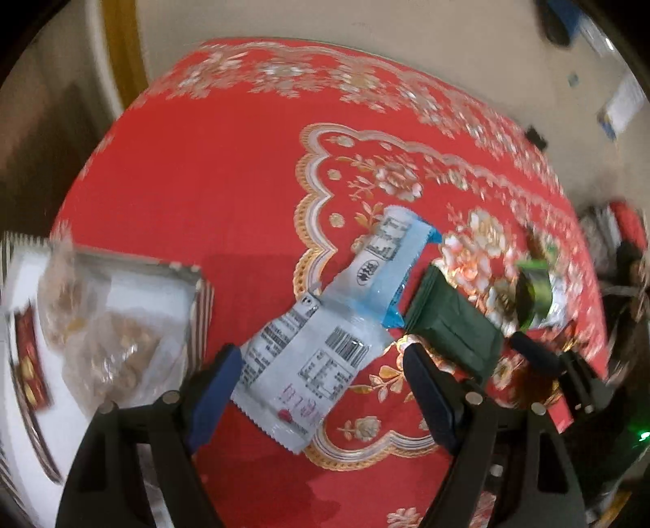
Q1. i need the depth for point <151, 265>
Round it. Say it as you would aloud.
A1. Ten centimetres

Q2. From where this photo was taken, how far away is point <294, 327>? Round it. Say it as you would aloud.
A2. Twelve centimetres

Q3. point <498, 269> vs point <279, 72>, which is further away
A3. Point <279, 72>

Q4. In this photo, does point <242, 289> lie less than 7.6 centimetres from the point the shot was taken from?
A4. Nope

